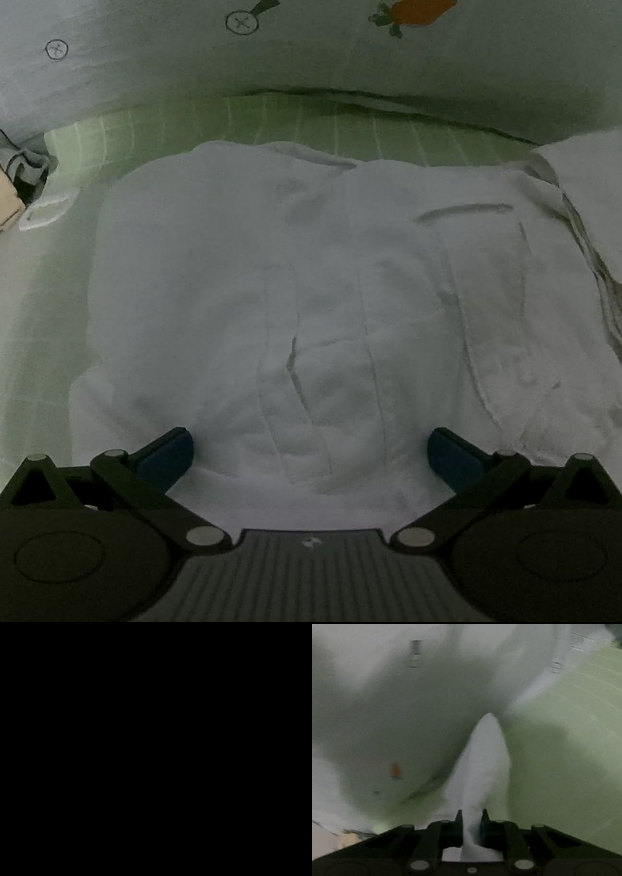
how far between the pale printed quilt at (379, 704) and the surface at (523, 787)
(Unit: millimetres)
Answer:
288 millimeters
Given 100 millimeters, is the surface at (523, 787) nearer the camera than that? (Y/N)
Answer:
N
What distance separates the pale printed quilt at (379, 704) from the camera in millimetres?
Answer:
298 millimeters
Of the surface at (388, 776) and the surface at (540, 655), which is a longer way from the camera?
Answer:
the surface at (388, 776)
